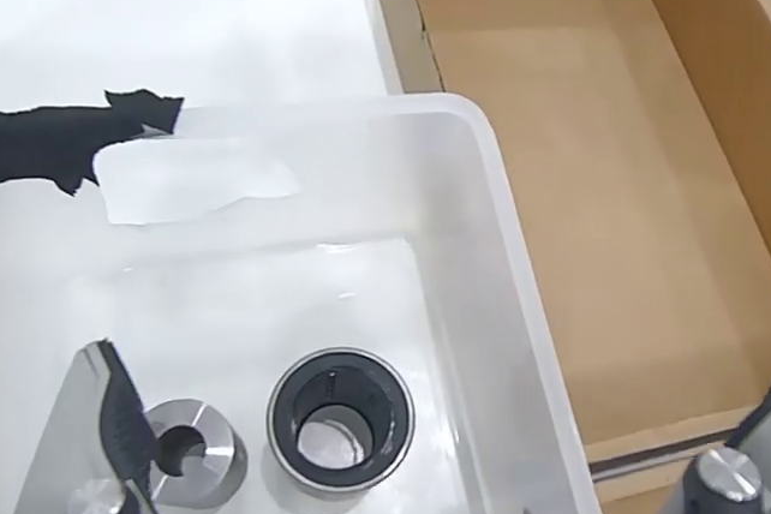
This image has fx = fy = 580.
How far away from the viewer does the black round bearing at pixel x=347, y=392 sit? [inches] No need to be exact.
9 in, roughly.
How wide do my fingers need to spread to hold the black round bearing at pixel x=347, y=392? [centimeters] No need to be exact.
Best guess: 5 cm.
